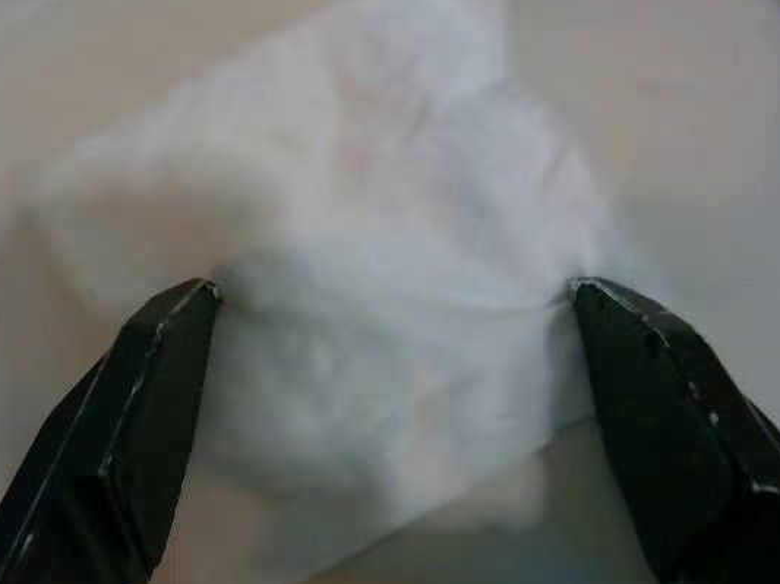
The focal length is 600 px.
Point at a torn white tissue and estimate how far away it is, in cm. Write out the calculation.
Location: (392, 215)
Edges: (238, 56), (442, 502)
Span in the image = sqrt((442 - 238)^2 + (502 - 56)^2) = 490 px
Real span ≈ 9.1 cm
Depth = focal length * real span / span in the image = 600 * 9.1 / 490 = 11.1 cm
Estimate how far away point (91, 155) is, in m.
0.114
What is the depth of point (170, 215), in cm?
11.0
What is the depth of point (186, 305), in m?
0.090
